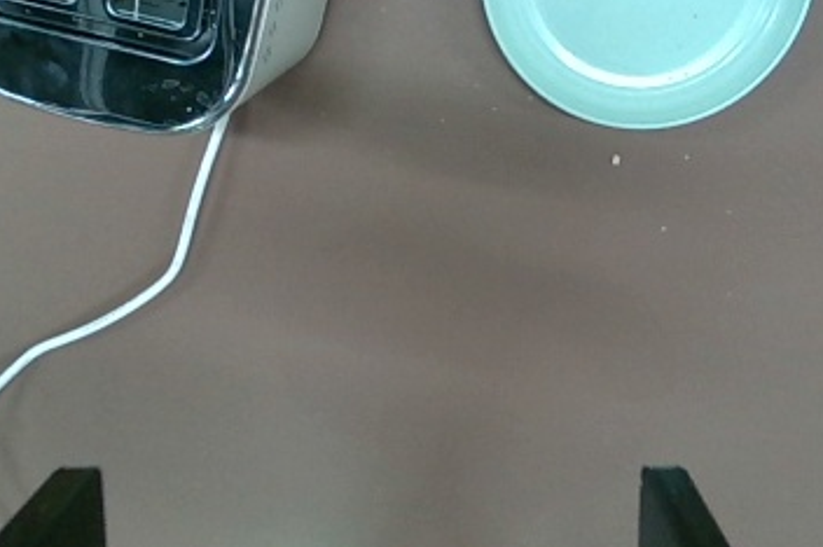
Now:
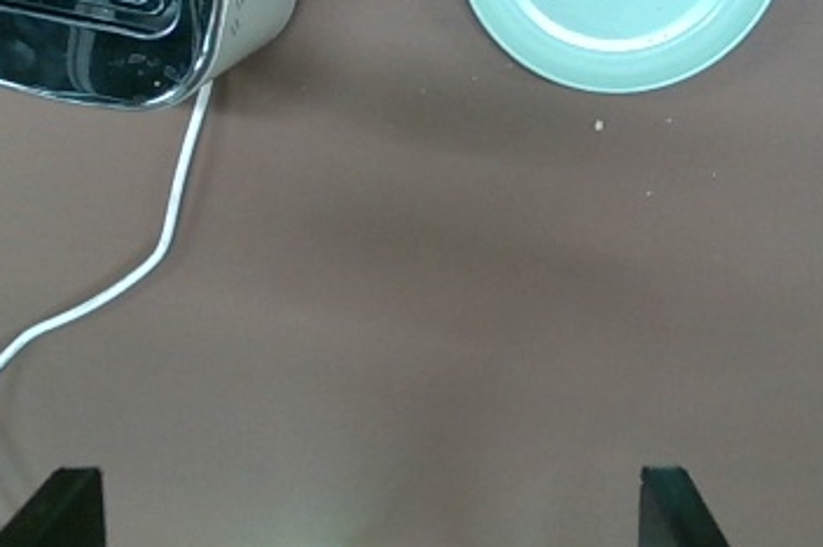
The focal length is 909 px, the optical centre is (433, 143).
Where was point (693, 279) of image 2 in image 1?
[704, 315]
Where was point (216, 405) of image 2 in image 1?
[221, 428]
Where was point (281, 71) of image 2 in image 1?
[302, 96]
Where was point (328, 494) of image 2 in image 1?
[331, 521]
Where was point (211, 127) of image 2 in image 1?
[229, 150]
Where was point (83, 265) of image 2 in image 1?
[93, 283]
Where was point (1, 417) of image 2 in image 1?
[3, 433]
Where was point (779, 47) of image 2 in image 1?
[798, 89]
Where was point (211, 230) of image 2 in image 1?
[224, 252]
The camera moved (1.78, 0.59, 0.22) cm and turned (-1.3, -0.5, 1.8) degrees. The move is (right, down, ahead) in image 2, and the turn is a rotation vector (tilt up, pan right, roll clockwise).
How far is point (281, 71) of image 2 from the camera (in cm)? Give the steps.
Match in image 1: (302, 96)
Lens distortion: small
With the camera's turn undone = (302, 96) rotated by (1.3, 0.5, -1.8) degrees = (308, 79)
Shift in x = 308 - 281 = 27 px
Pixels from centre = 308 - 433 = -125 px
Depth = (focal length · move right - pixels from centre · move ahead) / shift = (909 · 1.78 - (-125) · 0.22) / 27 = (1618.02 - (-27.5)) / 27 = 1645.52 / 27 = 60.9 cm
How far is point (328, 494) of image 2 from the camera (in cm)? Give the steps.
Match in image 1: (331, 521)
Lens distortion: small
With the camera's turn undone = (331, 521) rotated by (1.3, 0.5, -1.8) degrees = (351, 500)
Shift in x = 351 - 328 = 23 px
Pixels from centre = 351 - 433 = -82 px
Depth = (focal length · move right - pixels from centre · move ahead) / shift = (909 · 1.78 - (-82) · 0.22) / 23 = (1618.02 - (-18.04)) / 23 = 1636.06 / 23 = 71.1 cm
